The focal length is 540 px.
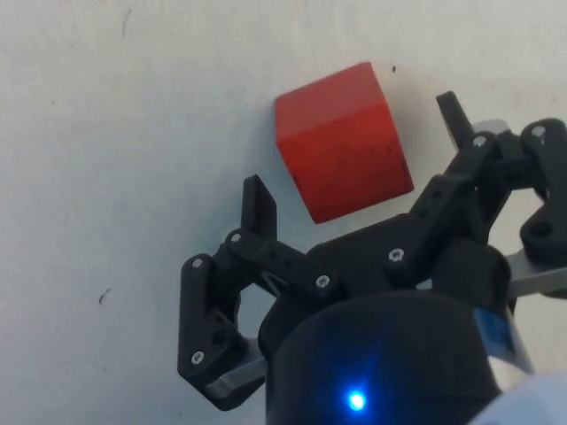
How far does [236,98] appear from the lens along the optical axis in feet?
0.89

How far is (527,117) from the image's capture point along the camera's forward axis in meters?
0.28

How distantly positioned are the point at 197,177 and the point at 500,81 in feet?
0.54

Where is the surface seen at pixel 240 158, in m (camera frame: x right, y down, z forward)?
(-0.024, -0.034, 0.291)

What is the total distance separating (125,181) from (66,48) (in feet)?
0.24

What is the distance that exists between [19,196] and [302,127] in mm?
171

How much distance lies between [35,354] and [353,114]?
28.3 centimetres

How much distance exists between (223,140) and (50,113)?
87 millimetres

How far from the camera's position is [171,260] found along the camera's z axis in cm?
32.9

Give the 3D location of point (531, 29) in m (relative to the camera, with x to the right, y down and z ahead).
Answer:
(0.116, -0.091, 0.256)

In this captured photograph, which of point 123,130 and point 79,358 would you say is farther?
point 79,358

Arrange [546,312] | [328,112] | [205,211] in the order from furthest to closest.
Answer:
[546,312] > [205,211] > [328,112]

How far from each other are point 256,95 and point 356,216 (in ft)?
0.30

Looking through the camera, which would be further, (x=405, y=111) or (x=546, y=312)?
(x=546, y=312)

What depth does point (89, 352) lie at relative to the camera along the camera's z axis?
0.37 meters

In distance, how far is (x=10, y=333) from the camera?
361 millimetres

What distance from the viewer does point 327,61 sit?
0.26m

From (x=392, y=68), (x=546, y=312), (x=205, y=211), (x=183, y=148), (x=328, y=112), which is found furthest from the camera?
(x=546, y=312)

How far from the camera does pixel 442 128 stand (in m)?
0.28

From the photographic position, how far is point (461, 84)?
0.27 metres

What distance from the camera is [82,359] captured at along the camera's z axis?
0.38m

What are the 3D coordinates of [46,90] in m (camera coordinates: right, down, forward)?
(-0.117, -0.064, 0.266)

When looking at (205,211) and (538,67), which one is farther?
(205,211)
